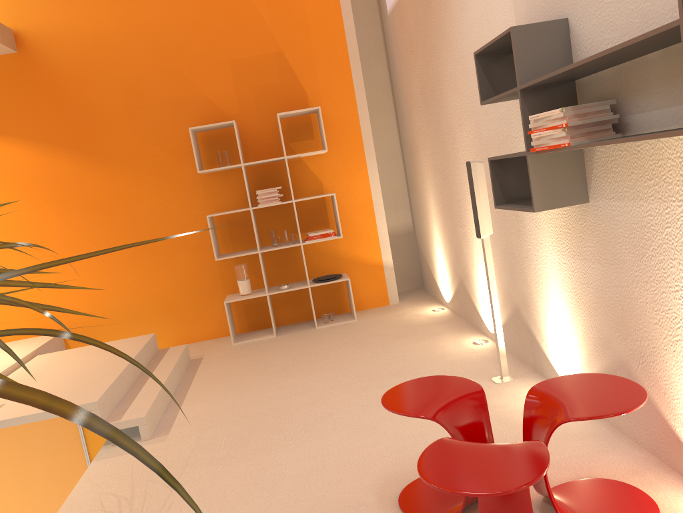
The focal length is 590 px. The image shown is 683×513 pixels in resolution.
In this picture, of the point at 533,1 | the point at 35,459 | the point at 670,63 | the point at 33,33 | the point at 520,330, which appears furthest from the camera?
the point at 33,33

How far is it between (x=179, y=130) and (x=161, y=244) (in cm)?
109

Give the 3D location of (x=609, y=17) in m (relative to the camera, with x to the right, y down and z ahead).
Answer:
(1.00, -0.89, 2.21)

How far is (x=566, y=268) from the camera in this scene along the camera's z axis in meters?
2.94

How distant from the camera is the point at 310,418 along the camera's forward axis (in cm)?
347

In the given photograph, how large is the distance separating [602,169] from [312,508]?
1.87 metres

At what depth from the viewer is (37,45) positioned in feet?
17.6

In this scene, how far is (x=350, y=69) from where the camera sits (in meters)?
5.69

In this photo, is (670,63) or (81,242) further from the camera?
(81,242)

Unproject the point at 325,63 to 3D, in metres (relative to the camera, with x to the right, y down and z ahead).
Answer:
(-0.15, -1.85, 5.65)

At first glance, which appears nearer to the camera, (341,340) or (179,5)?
(341,340)

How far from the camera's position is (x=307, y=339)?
5.22 metres

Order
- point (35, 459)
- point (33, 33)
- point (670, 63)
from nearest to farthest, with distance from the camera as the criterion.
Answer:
point (670, 63), point (35, 459), point (33, 33)

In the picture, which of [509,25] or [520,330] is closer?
[509,25]

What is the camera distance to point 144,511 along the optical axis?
273cm

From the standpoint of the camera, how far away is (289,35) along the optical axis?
5.59 meters

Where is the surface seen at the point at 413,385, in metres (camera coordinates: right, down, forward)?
(0.30, 0.54, 2.47)

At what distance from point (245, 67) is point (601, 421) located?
171 inches

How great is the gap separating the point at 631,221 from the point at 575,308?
2.37 ft

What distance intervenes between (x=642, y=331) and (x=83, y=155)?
4953 millimetres

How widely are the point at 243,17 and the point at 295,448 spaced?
4.10 meters

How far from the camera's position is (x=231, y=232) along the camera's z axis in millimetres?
5748

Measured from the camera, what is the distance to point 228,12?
551cm
